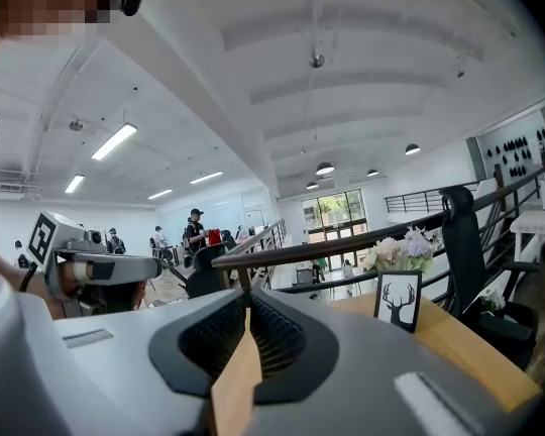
### Please identify which of the spot at (x=168, y=123) and the spot at (x=359, y=178) is nearest the camera. Answer in a sentence.
It's the spot at (x=168, y=123).

### Estimate depth: the spot at (x=235, y=187). Tell me briefly.
5.78 m or so.

### Give the depth of the spot at (x=351, y=195) relative to the camera. Answer in a sentence.
Its depth is about 7.31 m.

### Now find how far the spot at (x=351, y=195) is from the spot at (x=232, y=173). Tell me briefly.
About 5.80 m, straight-line.

### Which has the larger distance to the camera, the spot at (x=293, y=138) or the spot at (x=232, y=173)? Answer in a sentence.
The spot at (x=232, y=173) is farther.

### The spot at (x=129, y=147): less than 1.5 m from camera? Write 1 for yes and 0 for no.
0

### How far is it from the spot at (x=293, y=138) over to the spot at (x=359, y=178)? Tell me briefly.
Roughly 4.16 m.

